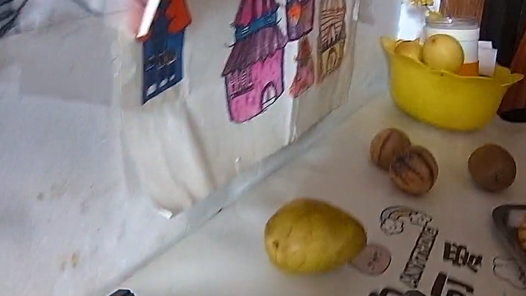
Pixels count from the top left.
**Okay, and how long is the yellow-green fruit located at (308,236)? No need to be exact.**
approximately 7 cm

**Could you tell me the width of the yellow-green fruit located at (308,236)? No need to be exact.**
approximately 5 cm

